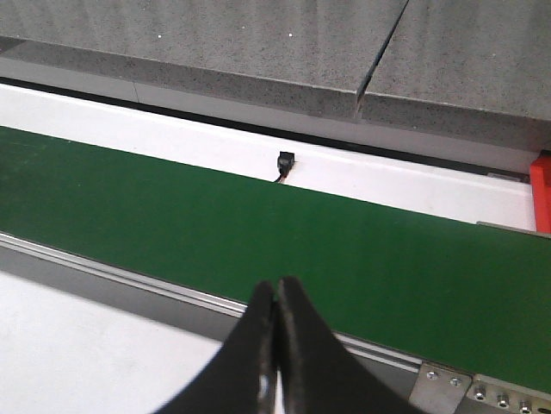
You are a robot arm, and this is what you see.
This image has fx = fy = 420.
Input: How far away from the viewer does point (x=254, y=33) sit, in cm? No need to be exact. Tell me briefly.
Output: Around 68 centimeters.
Input: What distance is point (x=109, y=359) from the camera at, in cm? No need to be exact. Tell me briefly.
Output: It's 38 centimeters away.
Input: Estimate how far from the lens point (x=379, y=80) is. Report lengths in cm. No need to be exact. Tell me briefly.
Output: The camera is 55 centimeters from point (x=379, y=80).
